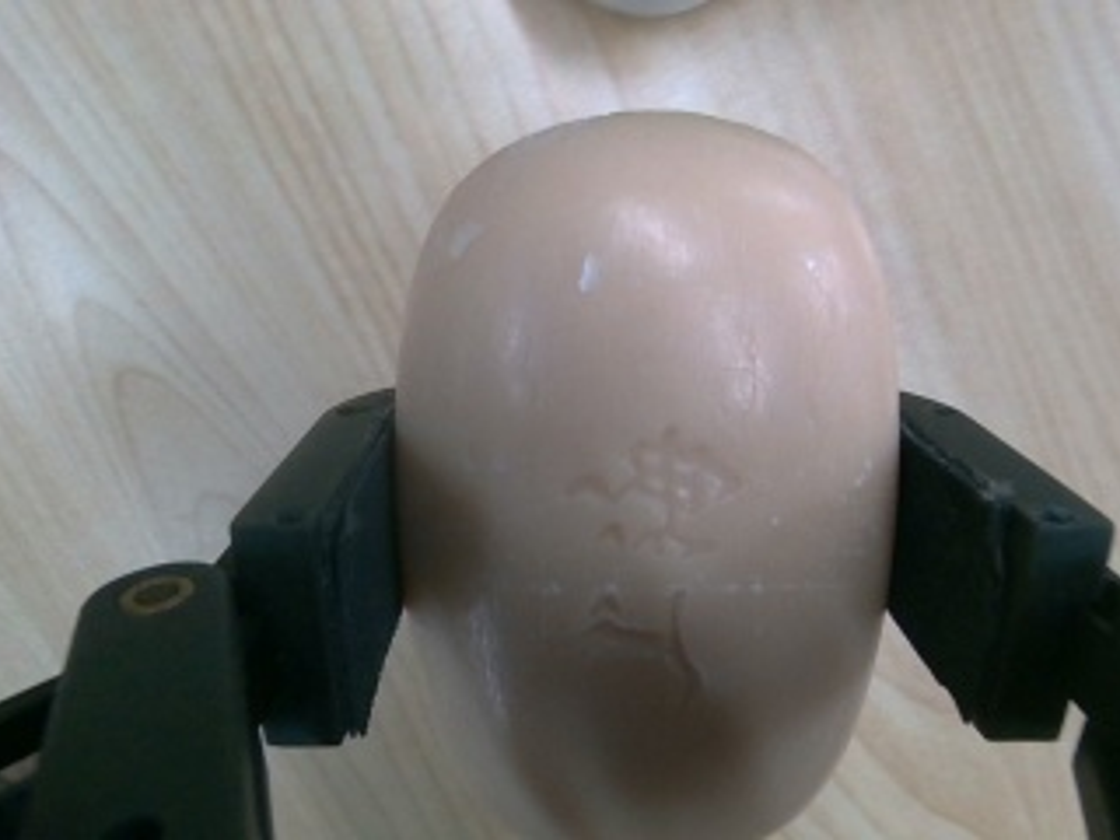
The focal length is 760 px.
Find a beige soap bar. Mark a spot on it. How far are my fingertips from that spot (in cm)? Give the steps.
Where the fingertips would meet: at (653, 478), depth ≈ 11.2 cm
Beige soap bar: at (649, 463), depth ≈ 7.7 cm
Ahead = object depth - fingertip depth = 7.7 - 11.2 = -3.5 cm
Right of the fingertips ≈ -0.3 cm
Down from the fingertips ≈ -0.4 cm
Distance = sqrt(ahead^2 + right^2 + down^2) = sqrt((-3.5)^2 + (-0.3)^2 + (-0.4)^2) = 3.5 cm
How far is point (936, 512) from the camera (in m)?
0.084
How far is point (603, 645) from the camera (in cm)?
8.1
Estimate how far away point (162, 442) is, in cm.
15.5
